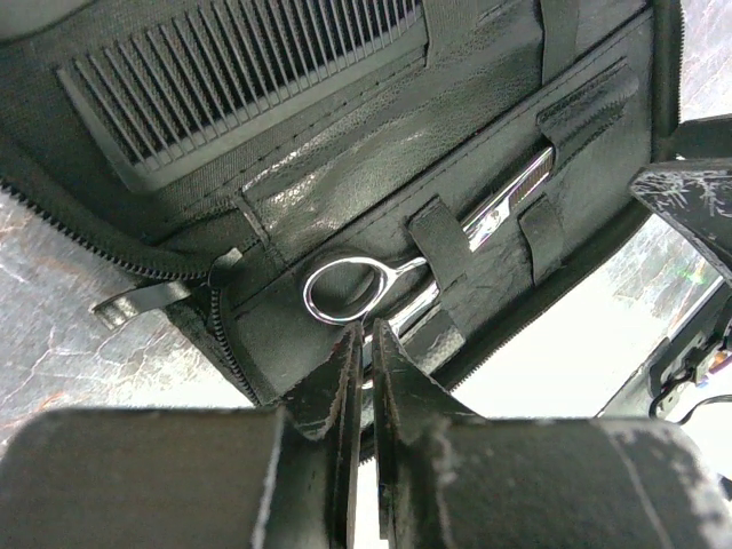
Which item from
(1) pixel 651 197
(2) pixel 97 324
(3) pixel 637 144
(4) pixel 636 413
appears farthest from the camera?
(4) pixel 636 413

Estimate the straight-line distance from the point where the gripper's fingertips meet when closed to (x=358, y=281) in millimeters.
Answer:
17

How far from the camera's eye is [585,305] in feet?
0.838

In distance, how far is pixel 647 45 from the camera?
18.4cm

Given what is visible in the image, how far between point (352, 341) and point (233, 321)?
35 mm

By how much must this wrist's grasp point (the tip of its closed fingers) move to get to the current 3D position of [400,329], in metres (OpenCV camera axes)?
(0.012, 0.001, 0.018)

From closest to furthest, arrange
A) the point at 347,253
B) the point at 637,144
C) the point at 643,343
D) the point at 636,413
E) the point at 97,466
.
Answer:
1. the point at 97,466
2. the point at 347,253
3. the point at 637,144
4. the point at 643,343
5. the point at 636,413

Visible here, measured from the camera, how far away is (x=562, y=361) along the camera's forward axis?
0.267m

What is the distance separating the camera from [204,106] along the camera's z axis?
0.096 m

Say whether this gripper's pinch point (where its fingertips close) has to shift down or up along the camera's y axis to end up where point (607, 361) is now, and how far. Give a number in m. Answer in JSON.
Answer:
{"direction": "down", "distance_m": 0.040}

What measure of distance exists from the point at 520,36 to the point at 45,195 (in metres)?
0.142

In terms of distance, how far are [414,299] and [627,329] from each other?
21.0cm

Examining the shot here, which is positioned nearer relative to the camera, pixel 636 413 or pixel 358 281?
pixel 358 281

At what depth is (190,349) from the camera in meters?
0.135

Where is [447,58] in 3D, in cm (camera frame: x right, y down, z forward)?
(2.2, -6.5, 13.3)

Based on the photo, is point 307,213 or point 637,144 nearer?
point 307,213

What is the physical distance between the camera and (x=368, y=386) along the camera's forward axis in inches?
6.53

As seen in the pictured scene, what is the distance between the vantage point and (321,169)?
12.5cm

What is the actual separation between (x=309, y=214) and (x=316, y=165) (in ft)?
0.047

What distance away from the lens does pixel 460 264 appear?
0.550 ft

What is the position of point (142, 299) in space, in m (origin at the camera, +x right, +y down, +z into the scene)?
(-0.058, 0.006, 0.113)

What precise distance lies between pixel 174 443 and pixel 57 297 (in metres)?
0.101

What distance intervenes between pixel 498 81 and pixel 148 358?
0.462 ft

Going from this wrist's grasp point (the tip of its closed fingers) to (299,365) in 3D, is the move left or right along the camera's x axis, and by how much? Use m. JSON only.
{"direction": "left", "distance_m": 0.023}

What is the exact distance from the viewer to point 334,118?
120mm

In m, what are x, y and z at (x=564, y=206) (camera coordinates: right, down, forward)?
(0.083, -0.030, 0.194)

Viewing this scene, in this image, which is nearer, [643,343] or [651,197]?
[651,197]
